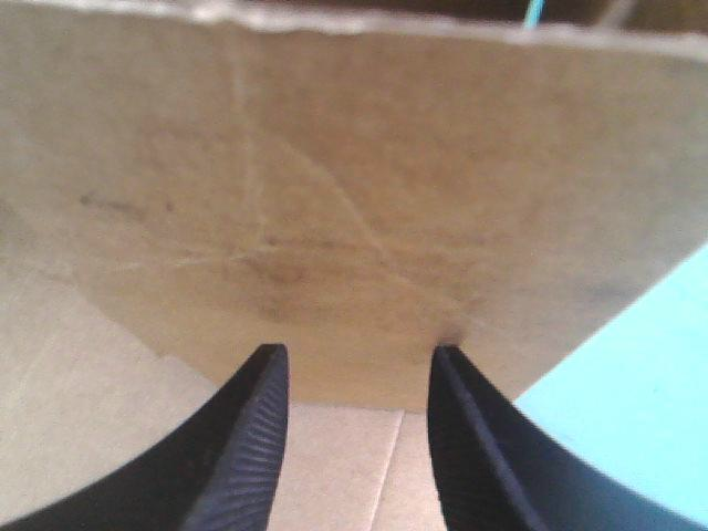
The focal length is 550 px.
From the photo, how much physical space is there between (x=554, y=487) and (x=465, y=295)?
0.142 ft

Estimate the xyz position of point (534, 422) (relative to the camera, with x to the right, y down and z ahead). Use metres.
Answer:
(0.068, 0.068, 0.205)

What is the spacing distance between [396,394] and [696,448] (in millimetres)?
111

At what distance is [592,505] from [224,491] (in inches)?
1.75

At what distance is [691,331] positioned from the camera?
0.21 metres

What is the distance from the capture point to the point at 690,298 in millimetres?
215

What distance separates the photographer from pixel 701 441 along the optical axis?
0.20 m

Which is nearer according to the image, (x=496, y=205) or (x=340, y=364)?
(x=496, y=205)

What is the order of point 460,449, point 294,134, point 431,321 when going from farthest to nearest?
point 431,321 → point 460,449 → point 294,134

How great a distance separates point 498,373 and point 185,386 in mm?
128

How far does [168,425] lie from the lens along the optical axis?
21.2 cm

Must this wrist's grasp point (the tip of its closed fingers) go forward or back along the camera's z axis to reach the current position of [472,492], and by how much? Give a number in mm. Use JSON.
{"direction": "back", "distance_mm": 36}

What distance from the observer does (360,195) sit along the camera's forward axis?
0.269ft

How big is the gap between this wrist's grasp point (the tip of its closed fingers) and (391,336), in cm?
1.6

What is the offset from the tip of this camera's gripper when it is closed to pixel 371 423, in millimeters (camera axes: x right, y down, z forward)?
(6, 37, 85)

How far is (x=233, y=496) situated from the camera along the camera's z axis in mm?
75

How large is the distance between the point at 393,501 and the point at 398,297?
12.0 centimetres

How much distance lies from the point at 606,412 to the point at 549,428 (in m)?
0.02

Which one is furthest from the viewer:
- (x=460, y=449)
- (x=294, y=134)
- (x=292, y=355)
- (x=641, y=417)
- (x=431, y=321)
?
(x=641, y=417)

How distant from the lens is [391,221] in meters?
0.09

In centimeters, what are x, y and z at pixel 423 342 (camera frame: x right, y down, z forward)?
(1.7, 2.5, 13.3)

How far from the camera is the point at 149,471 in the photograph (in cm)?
7.1

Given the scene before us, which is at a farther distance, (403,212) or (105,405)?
(105,405)

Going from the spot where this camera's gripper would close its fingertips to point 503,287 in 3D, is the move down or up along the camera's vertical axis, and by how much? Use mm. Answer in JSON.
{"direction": "up", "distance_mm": 23}

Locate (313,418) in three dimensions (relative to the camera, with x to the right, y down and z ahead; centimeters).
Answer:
(-1.5, 6.8, 20.9)

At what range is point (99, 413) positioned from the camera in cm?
21.6
